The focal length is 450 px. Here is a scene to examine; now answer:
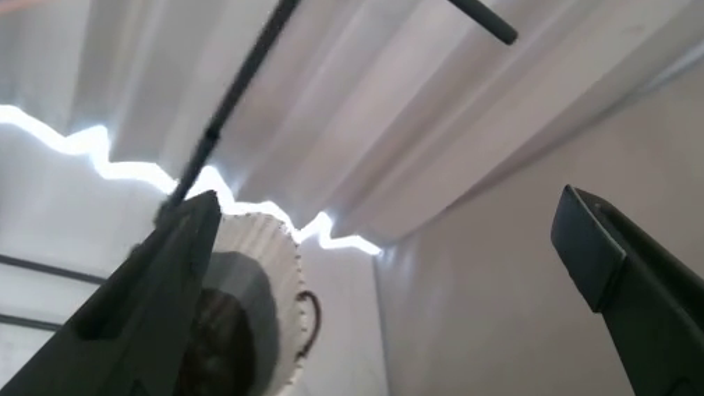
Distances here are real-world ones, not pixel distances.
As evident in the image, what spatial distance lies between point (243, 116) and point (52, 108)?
1.743ft

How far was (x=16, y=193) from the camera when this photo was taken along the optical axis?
118.6 cm

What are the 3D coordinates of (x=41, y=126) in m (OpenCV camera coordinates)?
(-0.895, -0.206, 1.291)

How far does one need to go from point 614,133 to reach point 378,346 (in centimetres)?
102.5

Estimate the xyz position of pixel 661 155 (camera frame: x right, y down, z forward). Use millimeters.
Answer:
(764, -105, 1101)

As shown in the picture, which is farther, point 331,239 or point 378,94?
point 331,239

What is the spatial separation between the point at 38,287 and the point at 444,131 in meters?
1.157

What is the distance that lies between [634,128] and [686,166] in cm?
17.6

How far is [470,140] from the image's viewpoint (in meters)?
1.366

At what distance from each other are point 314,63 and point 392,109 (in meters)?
0.257

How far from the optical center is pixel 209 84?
47.56 inches

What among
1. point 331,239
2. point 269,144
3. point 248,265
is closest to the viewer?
point 248,265

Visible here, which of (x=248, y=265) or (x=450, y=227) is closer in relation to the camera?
(x=248, y=265)

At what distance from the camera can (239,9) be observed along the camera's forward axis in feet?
3.440

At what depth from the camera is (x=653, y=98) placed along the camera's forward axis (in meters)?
1.172

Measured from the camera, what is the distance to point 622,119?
121.7 cm

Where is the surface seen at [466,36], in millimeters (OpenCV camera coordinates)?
(279, -392, 1108)

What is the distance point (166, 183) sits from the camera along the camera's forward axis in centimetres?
143.3

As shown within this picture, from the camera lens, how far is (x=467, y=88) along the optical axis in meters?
1.225

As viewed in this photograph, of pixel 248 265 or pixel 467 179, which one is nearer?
pixel 248 265

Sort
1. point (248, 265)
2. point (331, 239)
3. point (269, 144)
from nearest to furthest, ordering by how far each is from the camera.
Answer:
1. point (248, 265)
2. point (269, 144)
3. point (331, 239)

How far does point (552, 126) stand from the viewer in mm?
1320

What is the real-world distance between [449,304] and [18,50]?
1.389 m
